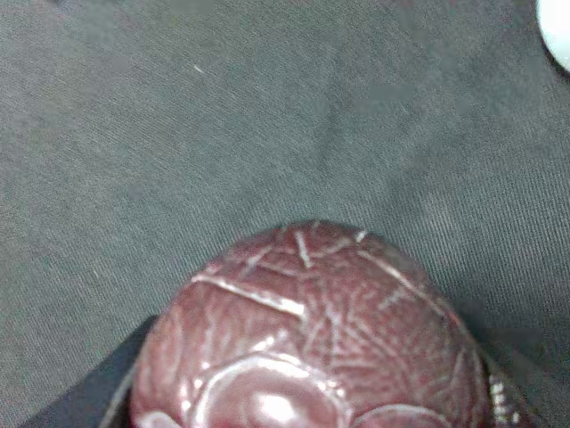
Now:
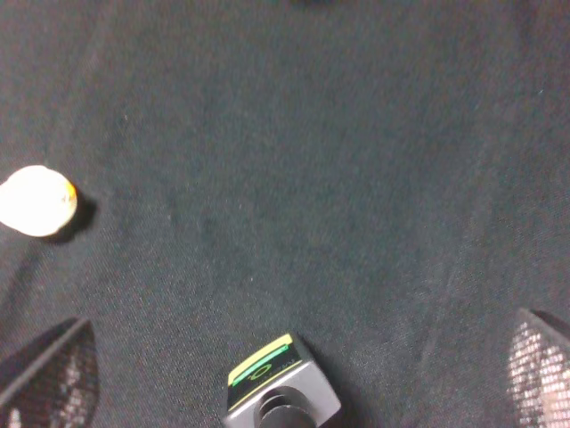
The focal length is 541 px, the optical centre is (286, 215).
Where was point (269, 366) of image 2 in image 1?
out of view
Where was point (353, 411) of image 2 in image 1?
out of view
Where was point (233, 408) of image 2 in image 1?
out of view
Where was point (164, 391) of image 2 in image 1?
out of view
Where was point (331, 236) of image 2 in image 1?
out of view
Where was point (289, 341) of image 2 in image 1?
out of view
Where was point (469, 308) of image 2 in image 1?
out of view
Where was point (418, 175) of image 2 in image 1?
out of view
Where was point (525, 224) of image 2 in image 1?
out of view
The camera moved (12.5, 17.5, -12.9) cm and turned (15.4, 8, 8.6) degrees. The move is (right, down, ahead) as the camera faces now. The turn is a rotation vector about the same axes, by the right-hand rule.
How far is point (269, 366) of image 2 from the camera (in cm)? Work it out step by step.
Match in image 1: out of view, so can't triangulate
Depth by eye ≈ 33.9 cm
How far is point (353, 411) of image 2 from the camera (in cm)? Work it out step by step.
Match in image 1: out of view, so can't triangulate
Depth by eye ≈ 40.8 cm
